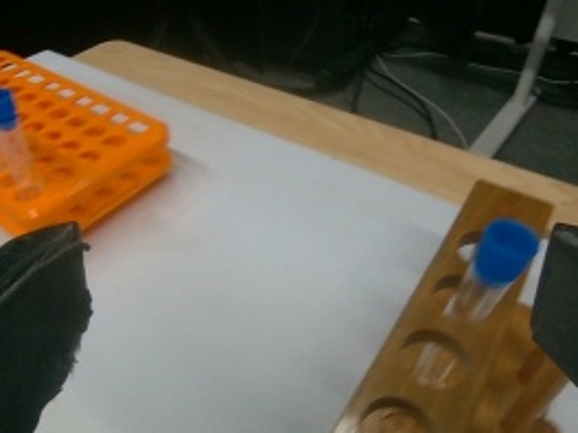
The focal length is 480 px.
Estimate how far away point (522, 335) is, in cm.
24.3
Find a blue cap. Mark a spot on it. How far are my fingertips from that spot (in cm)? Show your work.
Where the fingertips would meet: at (297, 243), depth ≈ 11.2 cm
Blue cap: at (506, 248), depth ≈ 14.6 cm
Forward = object depth - fingertip depth = 14.6 - 11.2 = 3.4 cm
Right of the fingertips ≈ 6.7 cm
Down from the fingertips ≈ 0.3 cm
Straight-line distance = sqrt(forward^2 + right^2 + down^2) = sqrt(3.4^2 + 6.7^2 + 0.3^2) = 7.5 cm
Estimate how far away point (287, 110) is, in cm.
48.3
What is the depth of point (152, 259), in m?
0.316
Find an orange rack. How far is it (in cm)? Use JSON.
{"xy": [97, 143], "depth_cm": 33.4}
